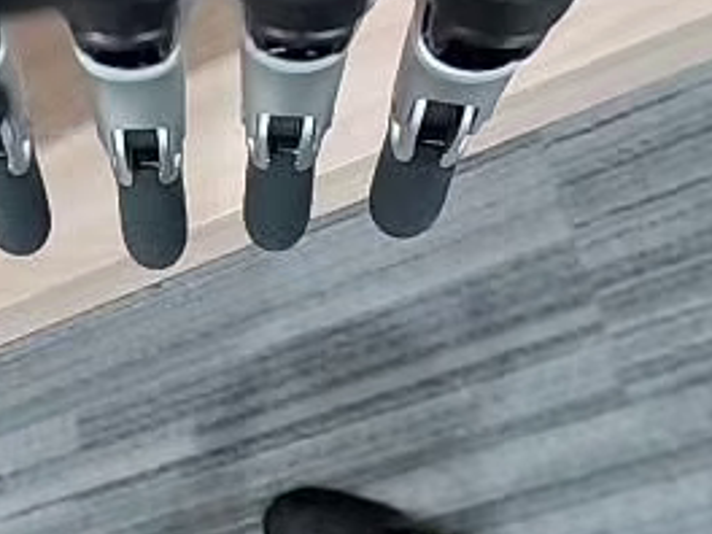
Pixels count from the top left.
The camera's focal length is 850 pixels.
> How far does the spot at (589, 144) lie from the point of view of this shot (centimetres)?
Approx. 70.2 centimetres
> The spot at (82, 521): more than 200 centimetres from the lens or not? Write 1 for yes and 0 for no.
0
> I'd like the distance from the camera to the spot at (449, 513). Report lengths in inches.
Approx. 25.0 inches
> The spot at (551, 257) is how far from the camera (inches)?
Approx. 26.8 inches
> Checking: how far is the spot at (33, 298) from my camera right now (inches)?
Approx. 26.0 inches
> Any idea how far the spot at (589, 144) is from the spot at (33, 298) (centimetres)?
Approx. 42.1 centimetres
